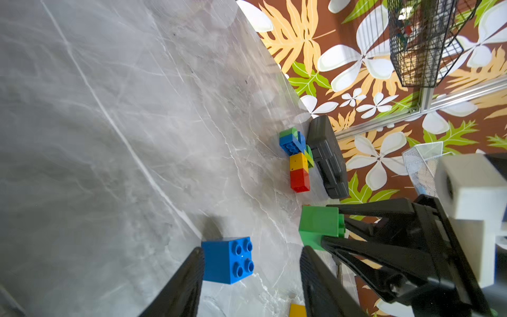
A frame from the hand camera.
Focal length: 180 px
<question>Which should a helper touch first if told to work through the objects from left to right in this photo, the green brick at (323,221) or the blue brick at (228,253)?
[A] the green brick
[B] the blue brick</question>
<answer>B</answer>
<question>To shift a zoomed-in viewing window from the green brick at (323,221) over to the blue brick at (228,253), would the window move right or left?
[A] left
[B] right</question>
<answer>A</answer>
